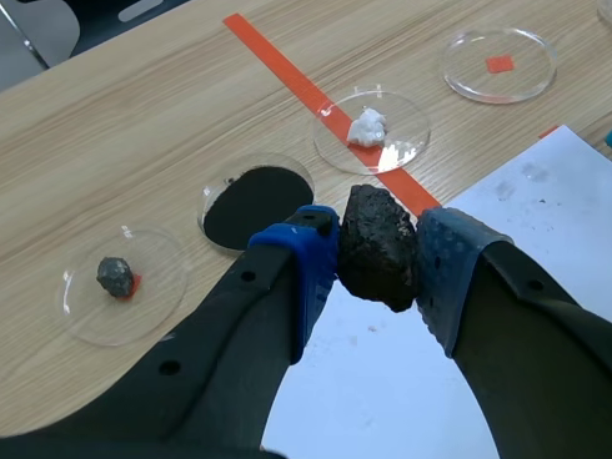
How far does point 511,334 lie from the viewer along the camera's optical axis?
3.86 inches

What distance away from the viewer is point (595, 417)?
7.4 centimetres

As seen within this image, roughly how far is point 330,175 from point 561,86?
201 millimetres

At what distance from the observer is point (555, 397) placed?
0.08 meters

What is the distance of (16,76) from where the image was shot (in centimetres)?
104.9

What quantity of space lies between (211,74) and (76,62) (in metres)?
0.16

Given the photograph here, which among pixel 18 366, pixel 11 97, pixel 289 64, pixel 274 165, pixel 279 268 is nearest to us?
pixel 279 268

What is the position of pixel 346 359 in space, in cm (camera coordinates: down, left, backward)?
(7.8, -2.4, -29.4)

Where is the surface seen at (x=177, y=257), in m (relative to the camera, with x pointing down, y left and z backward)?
(0.020, 0.092, -0.356)

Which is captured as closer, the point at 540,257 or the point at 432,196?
the point at 540,257

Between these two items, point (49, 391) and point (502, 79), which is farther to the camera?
point (502, 79)

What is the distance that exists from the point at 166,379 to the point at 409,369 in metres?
0.23

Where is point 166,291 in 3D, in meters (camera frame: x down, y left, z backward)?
(0.043, 0.096, -0.342)

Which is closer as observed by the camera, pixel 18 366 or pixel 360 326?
pixel 360 326

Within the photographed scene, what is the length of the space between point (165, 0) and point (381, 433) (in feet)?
3.75

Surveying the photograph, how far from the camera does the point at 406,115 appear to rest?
39.5 centimetres

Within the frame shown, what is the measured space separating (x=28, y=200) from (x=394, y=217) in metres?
0.38

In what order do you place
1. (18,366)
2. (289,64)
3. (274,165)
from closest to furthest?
(18,366), (274,165), (289,64)

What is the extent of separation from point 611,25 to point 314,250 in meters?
0.43

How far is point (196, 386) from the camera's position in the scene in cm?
7.4

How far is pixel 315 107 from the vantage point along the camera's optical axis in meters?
0.42

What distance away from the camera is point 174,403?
0.07 m

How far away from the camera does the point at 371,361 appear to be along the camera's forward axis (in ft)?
0.95
